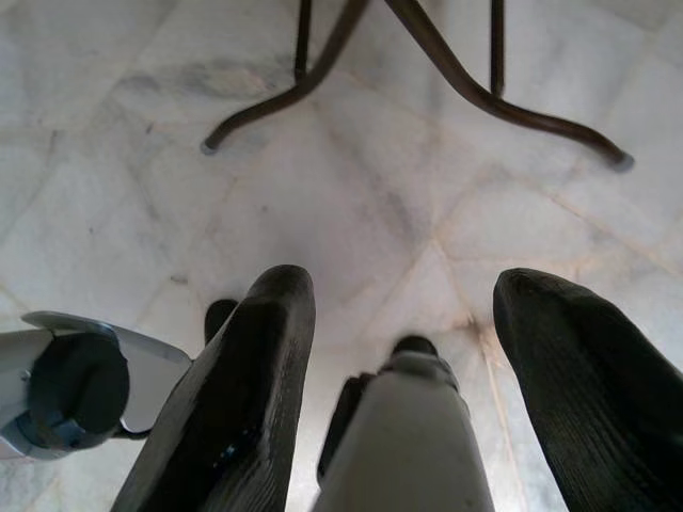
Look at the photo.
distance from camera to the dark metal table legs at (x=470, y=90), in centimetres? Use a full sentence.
The dark metal table legs at (x=470, y=90) lies at roughly 49.1cm from the camera.
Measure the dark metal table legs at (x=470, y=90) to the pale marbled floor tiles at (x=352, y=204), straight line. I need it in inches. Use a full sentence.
The straight-line distance between the dark metal table legs at (x=470, y=90) and the pale marbled floor tiles at (x=352, y=204) is 9.6in.
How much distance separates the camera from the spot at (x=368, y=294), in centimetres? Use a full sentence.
Along the camera's viewing axis, the spot at (x=368, y=294) is 63.7cm out.
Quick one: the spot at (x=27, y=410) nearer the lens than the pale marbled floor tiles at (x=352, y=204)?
yes
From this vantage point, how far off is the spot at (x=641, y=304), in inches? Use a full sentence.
From the viewpoint of this photo, the spot at (x=641, y=304) is 22.9in away.
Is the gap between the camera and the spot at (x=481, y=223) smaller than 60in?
yes
